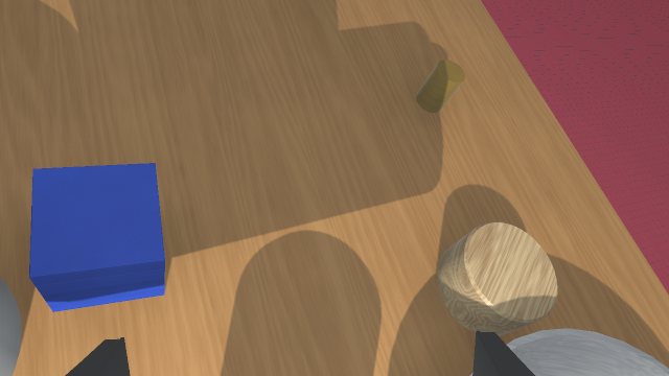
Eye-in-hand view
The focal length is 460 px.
With a tolerance of 4cm, is the gripper pointed at the cylinder located at (497, 279)?
No.
With a tolerance of 4cm, is the gripper pointed at the block?
No.
With a tolerance of 3cm, is the gripper pointed at point (319, 84)?
No.
With a tolerance of 3.7cm, is the gripper pointed at point (151, 331)?
No.
Is the cylinder located at (440, 86) leftwards compared to the claw?
No.
What's the remaining forward stroke to the cylinder located at (440, 86)? A rough figure will do.
20cm.
Relative move from jaws to point (122, 66)? A rough figure will do.
11cm to the left, 8cm up, 16cm forward.
